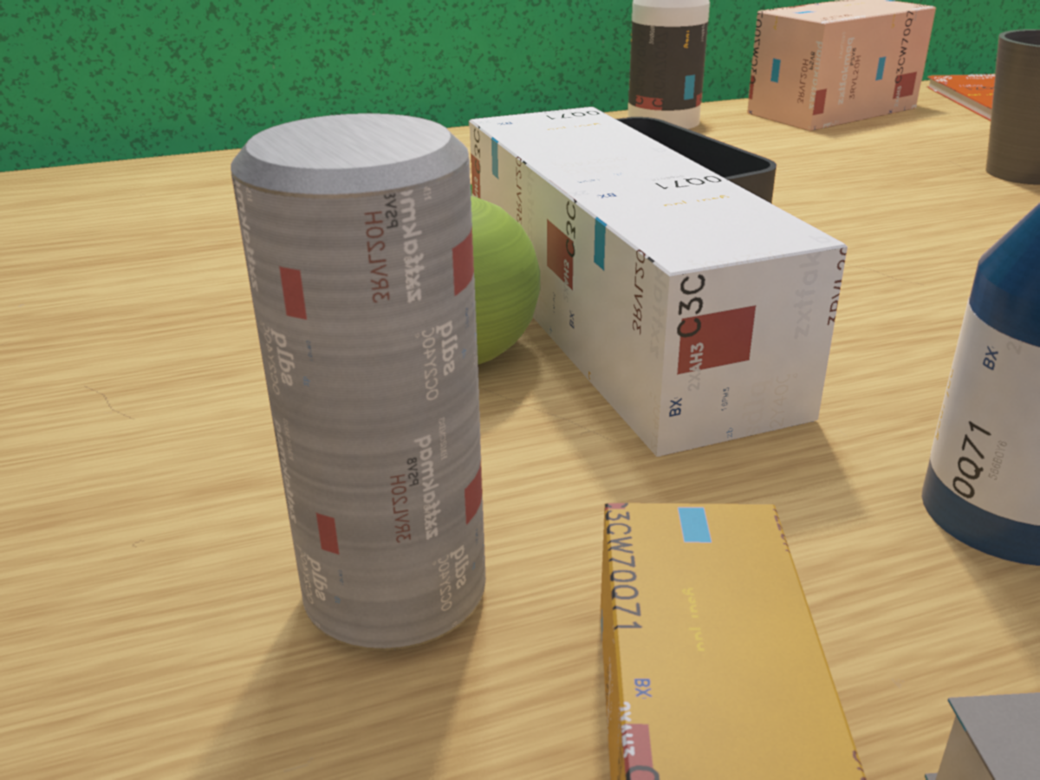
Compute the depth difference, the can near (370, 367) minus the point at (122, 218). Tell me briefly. Something like -35.4 cm.
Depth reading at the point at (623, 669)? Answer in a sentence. The point at (623, 669) sits about 20.0 cm away.
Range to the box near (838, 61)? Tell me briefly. Close to 70.0 cm.
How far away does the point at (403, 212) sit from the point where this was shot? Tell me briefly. Approximately 19.6 cm.
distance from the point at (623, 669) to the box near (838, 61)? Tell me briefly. About 62.1 cm.
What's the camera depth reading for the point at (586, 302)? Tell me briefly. Somewhere near 37.3 cm.
